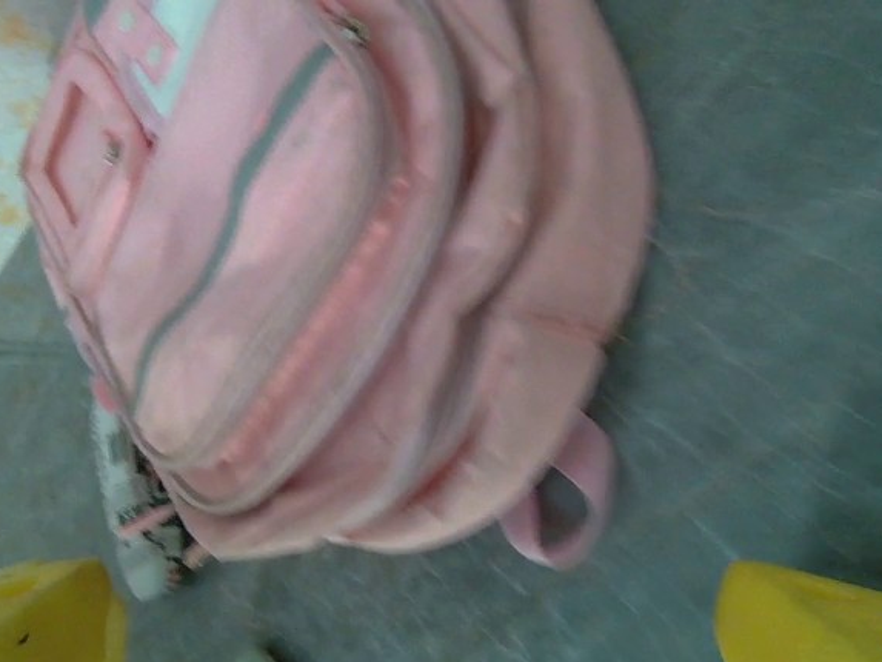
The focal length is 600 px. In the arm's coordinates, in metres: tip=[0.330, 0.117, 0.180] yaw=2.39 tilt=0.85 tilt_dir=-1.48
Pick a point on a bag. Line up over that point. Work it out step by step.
Bag: at (340, 230)
Going straight down, the gripper lands at: (707, 483)
Offset right in the image ≈ -0.099 m
Offset up in the image ≈ 0.092 m
Image right, in the arm's axes = (cos(yaw), sin(yaw)) = (cos(2.39), sin(2.39)) = (-0.731, 0.683)
Image up, in the arm's axes = (-sin(yaw), cos(yaw)) = (-0.683, -0.731)
Move = offset right × image right + offset up × image up = -0.099 × (-0.731, 0.683) + 0.092 × (-0.683, -0.731) = (0.010, -0.135) m
New position = tip + move = (0.330, 0.117) + (0.010, -0.135) = (0.340, -0.018) m
Length of the move = √(0.010² + (-0.135)²) = 0.135 m
Lined up already (within 0.02 m)? 0.135 ≥ 0.02, so no
